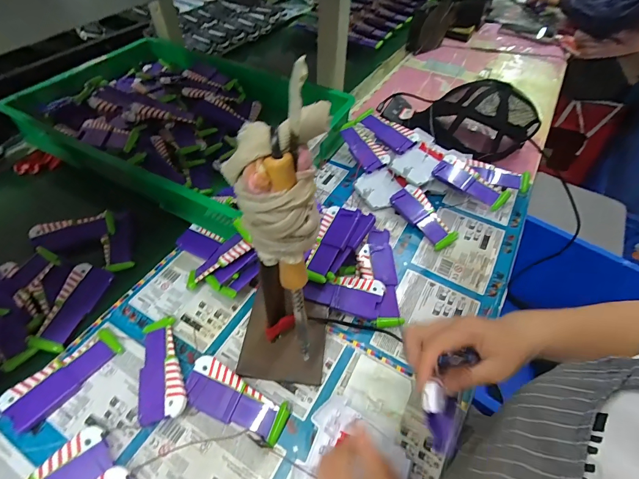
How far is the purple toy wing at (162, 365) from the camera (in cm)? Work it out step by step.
Endpoints: (161, 319), (161, 419)
Real span ≈ 11.9 cm
Span in pixels = 419 − 319 = 100 px
Focal length ≈ 340 px
Distance = focal length × real span / span in pixels = 340 × 11.9 / 100 = 40.5 cm
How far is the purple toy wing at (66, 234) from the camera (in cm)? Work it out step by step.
Endpoints: (30, 241), (115, 224)
Real span ≈ 13.2 cm
Span in pixels = √((115 − 30)² + (241 − 224)²) = 87 px
Distance = focal length × real span / span in pixels = 340 × 13.2 / 87 = 51.6 cm
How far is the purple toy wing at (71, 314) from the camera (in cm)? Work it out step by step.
Endpoints: (97, 267), (40, 349)
Real span ≈ 13.3 cm
Span in pixels = √((97 − 40)² + (349 − 267)²) = 100 px
Distance = focal length × real span / span in pixels = 340 × 13.3 / 100 = 45.2 cm
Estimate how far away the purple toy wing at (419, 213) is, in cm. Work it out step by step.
Endpoints: (399, 190), (447, 246)
Real span ≈ 12.0 cm
Span in pixels = √((447 − 399)² + (246 − 190)²) = 74 px
Distance = focal length × real span / span in pixels = 340 × 12.0 / 74 = 55.1 cm
